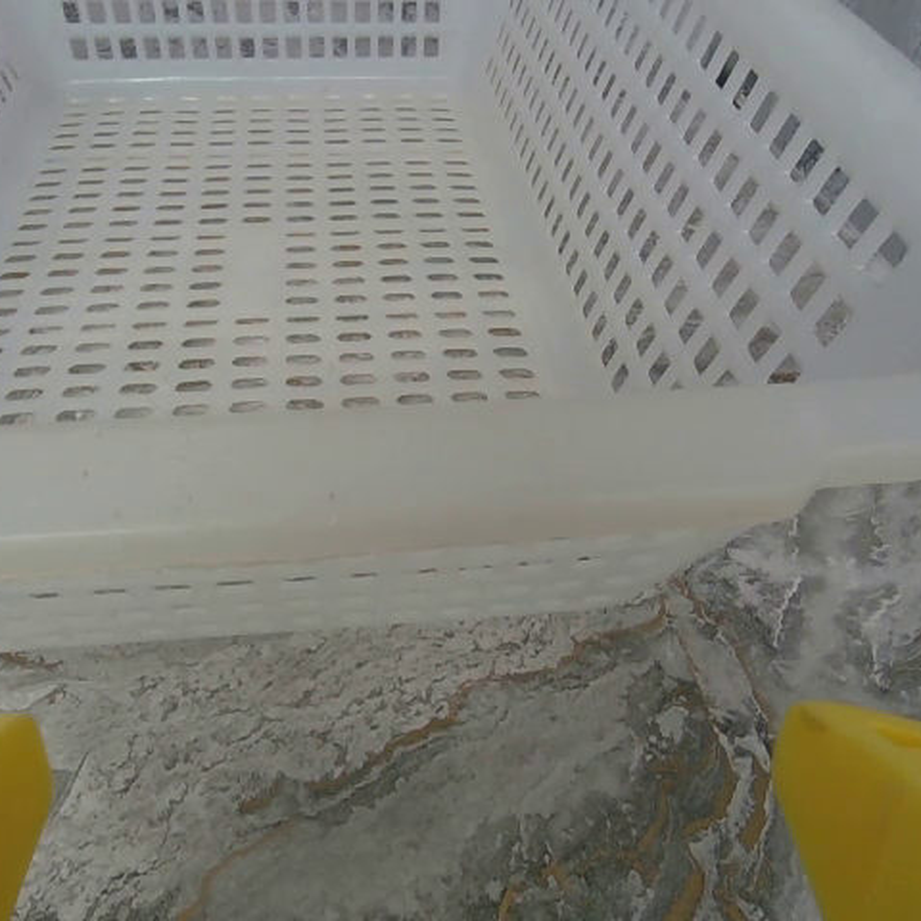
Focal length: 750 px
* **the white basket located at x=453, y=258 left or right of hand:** right
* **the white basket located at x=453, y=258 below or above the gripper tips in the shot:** above
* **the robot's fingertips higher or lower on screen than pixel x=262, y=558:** lower
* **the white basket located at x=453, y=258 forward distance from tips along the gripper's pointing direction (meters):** 0.198
